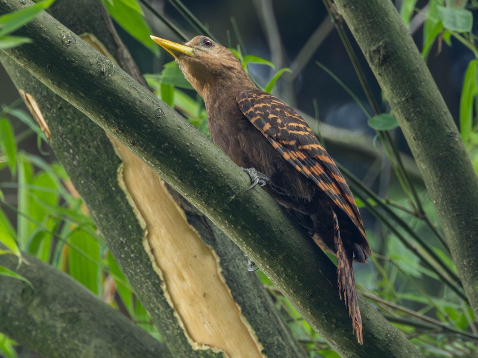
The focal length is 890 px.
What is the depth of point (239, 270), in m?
0.62
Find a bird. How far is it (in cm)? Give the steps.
Location: (276, 156)
Edge pixels: (152, 36), (361, 343)
Size in the image = √((361 − 152)² + (343 − 36)²) = 371 px
True size ≈ 28.0 cm
Depth = focal length × true size / size in the image = 890 × 28.0 / 371 = 67.2 cm
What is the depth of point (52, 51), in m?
0.49
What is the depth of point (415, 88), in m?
0.59
